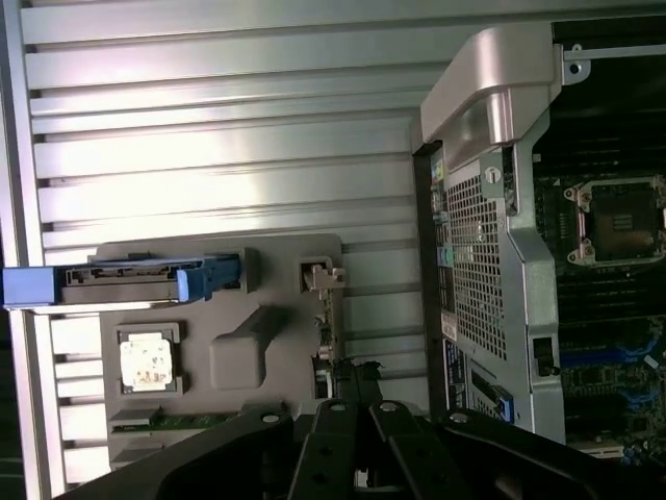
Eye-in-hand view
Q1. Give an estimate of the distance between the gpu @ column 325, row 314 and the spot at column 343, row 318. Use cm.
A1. 6.4 centimeters

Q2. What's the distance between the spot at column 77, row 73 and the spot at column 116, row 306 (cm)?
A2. 26.8 centimeters

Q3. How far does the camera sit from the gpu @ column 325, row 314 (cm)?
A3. 31.0 centimeters

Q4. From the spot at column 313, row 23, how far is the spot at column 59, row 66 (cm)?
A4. 23.3 centimeters

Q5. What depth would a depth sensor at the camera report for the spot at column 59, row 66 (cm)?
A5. 36.7 centimeters

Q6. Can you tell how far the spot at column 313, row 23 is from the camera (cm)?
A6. 36.5 centimeters

